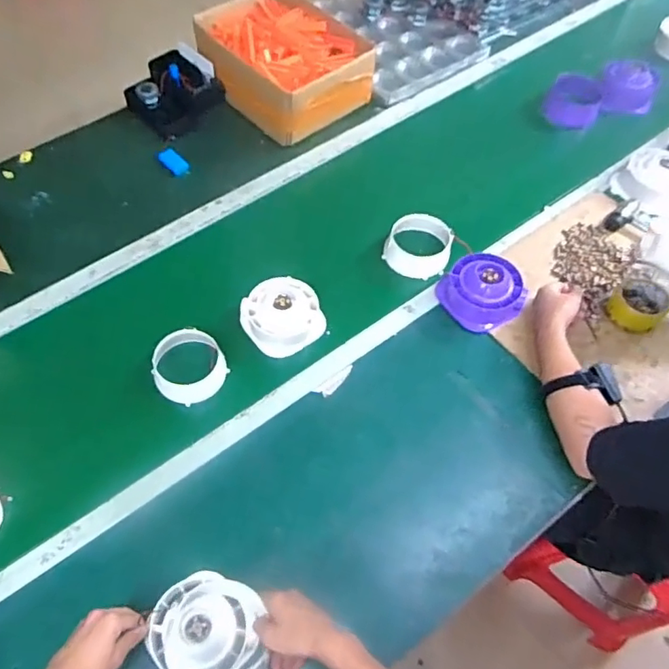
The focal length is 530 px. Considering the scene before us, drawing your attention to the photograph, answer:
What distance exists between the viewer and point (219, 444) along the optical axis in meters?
0.837

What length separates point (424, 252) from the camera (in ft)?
3.522

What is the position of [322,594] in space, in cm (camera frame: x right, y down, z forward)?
(-2.0, 40.6, 79.6)

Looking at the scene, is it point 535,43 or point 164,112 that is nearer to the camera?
point 164,112

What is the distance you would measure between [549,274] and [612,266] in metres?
0.123

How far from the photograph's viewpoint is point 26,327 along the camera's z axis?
3.183 feet

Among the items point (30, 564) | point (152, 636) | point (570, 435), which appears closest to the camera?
point (152, 636)

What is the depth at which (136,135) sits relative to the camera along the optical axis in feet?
4.101

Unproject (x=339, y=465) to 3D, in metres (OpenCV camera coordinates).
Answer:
(0.006, 0.219, 0.870)

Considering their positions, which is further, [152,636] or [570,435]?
[570,435]

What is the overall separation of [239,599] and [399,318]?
0.562 meters

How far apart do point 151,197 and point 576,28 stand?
1.168 metres

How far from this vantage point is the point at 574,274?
1.075 metres

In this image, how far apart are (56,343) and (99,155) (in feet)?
1.598

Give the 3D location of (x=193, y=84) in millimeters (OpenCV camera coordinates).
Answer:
(-332, -571, 1262)

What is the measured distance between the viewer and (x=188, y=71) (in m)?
1.264

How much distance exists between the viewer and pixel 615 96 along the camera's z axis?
1.310 meters

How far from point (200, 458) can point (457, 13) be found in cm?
135.0

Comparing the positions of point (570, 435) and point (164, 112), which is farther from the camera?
point (164, 112)

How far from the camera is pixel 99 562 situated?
748 mm

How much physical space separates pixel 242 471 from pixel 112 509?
8.30 inches

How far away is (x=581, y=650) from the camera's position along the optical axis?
1353 mm

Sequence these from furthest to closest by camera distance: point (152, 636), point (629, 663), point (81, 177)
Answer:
point (629, 663)
point (81, 177)
point (152, 636)
